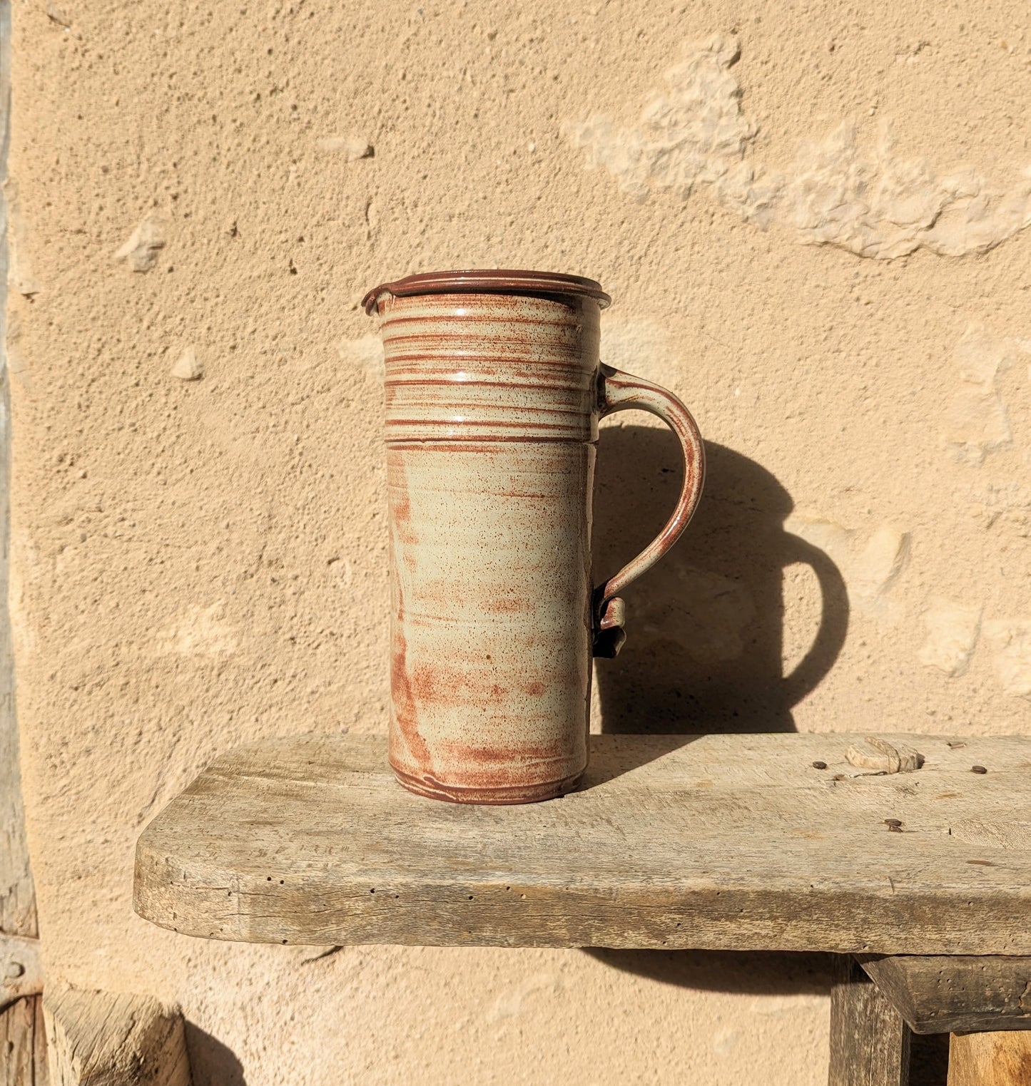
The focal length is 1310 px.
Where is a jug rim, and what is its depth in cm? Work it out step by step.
Pixel: (490, 284)
Edges: (362, 299), (598, 284)
Size in the image = sqrt((598 - 362)**2 + (299 - 284)**2) = 236 px
Physical size ~ 10.9 cm
Depth = focal length * physical size / size in the image = 1310 * 10.9 / 236 = 60.5 cm
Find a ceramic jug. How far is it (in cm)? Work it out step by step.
Pixel: (503, 527)
Edges: (494, 801), (507, 275)
Size in the image = sqrt((507 - 494)**2 + (801 - 275)**2) = 526 px
Physical size ~ 24.9 cm
Depth = focal length * physical size / size in the image = 1310 * 24.9 / 526 = 62.0 cm
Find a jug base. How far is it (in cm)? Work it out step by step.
Pixel: (489, 792)
Edges: (398, 781), (571, 789)
Size in the image = sqrt((571 - 398)**2 + (789 - 781)**2) = 173 px
Physical size ~ 8.4 cm
Depth = focal length * physical size / size in the image = 1310 * 8.4 / 173 = 63.6 cm
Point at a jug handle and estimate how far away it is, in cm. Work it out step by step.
Pixel: (686, 505)
Edges: (614, 655), (662, 388)
Size in the image = sqrt((662 - 614)**2 + (655 - 388)**2) = 271 px
Physical size ~ 13.4 cm
Depth = focal length * physical size / size in the image = 1310 * 13.4 / 271 = 64.8 cm
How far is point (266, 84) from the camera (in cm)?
73.0
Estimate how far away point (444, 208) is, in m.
0.742
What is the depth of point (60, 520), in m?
0.743
